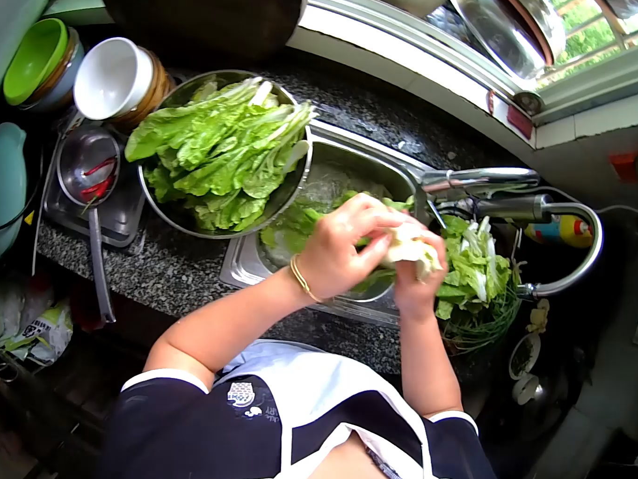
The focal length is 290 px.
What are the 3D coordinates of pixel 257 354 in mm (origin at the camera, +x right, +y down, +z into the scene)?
(-105, 202, 470)

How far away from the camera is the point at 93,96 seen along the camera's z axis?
0.346m

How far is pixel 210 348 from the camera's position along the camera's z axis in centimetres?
29.9

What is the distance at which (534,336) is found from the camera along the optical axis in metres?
0.690

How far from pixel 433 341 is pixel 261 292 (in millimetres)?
237

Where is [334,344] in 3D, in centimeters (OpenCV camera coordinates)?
(3.5, 22.2, 58.5)

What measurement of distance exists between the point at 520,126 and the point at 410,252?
47.3 centimetres

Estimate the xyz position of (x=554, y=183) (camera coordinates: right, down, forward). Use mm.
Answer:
(626, -145, 561)

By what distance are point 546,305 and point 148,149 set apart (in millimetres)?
1114

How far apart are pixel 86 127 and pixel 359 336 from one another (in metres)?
0.730

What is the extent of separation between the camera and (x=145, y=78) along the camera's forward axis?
34.5cm

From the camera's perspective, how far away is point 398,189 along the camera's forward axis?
70.8 centimetres

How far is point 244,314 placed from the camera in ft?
0.984

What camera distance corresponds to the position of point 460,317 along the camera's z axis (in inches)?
22.75

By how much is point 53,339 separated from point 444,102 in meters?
1.344

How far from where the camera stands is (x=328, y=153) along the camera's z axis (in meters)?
0.689

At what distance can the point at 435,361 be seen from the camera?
352 millimetres

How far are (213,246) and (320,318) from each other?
25.8cm
